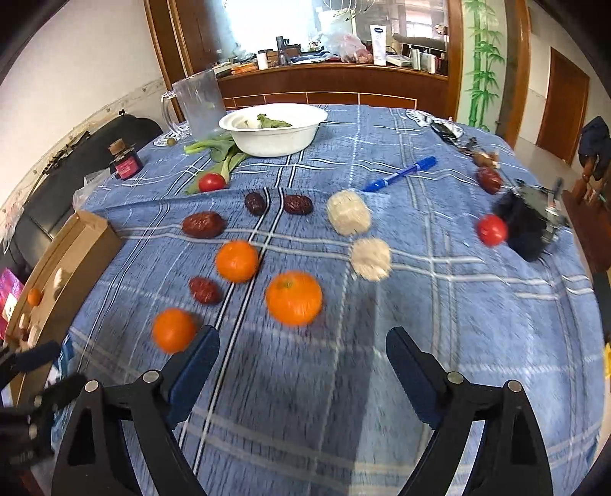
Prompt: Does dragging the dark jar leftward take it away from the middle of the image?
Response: Yes

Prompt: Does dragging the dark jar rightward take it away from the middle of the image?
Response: No

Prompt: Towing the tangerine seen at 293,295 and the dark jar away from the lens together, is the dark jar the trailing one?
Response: No

